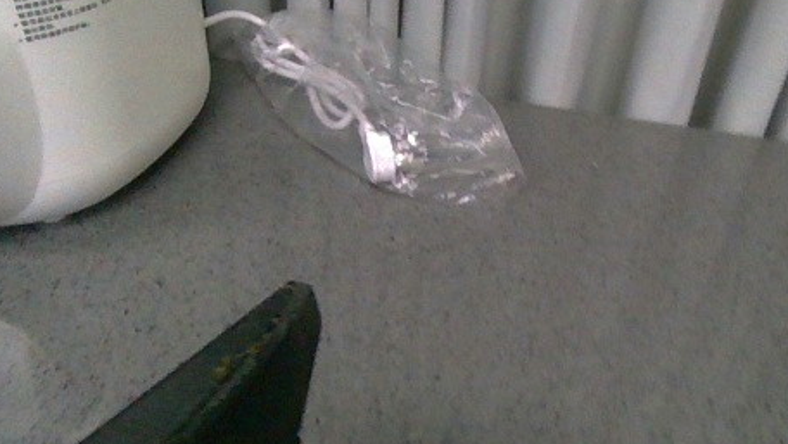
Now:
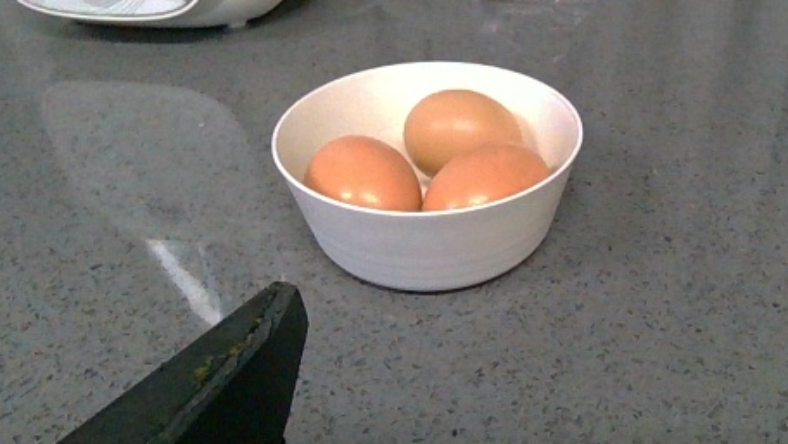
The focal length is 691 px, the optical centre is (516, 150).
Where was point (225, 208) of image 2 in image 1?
out of view
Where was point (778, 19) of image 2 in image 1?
[705, 256]
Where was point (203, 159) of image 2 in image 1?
out of view
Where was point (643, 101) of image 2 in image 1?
[514, 420]
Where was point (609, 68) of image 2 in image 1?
[487, 345]
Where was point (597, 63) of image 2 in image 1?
[476, 331]
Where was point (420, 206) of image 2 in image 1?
out of view
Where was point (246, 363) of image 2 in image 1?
on the gripper
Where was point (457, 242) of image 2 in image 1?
out of view
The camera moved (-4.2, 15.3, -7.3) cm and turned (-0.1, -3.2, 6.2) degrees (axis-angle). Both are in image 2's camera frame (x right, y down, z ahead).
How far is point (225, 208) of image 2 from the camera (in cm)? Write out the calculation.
In image 1: out of view, so can't triangulate
Depth ≈ 29.7 cm
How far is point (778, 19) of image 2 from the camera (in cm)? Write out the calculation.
In image 1: (705, 256)
Lens distortion: small
With the camera's turn undone = (705, 256) rotated by (0.1, 3.2, -6.2) degrees = (758, 233)
Shift in y = 233 − 19 = 214 px
Pixels from centre = 233 − 150 = 83 px
Depth = (focal length × move down − pixels from centre × move ahead) / shift = (691 × 15.3 − 83 × (-7.3)) / 214 = (10572.3 − (-605.9)) / 214 = 11178.2 / 214 = 52.2 cm
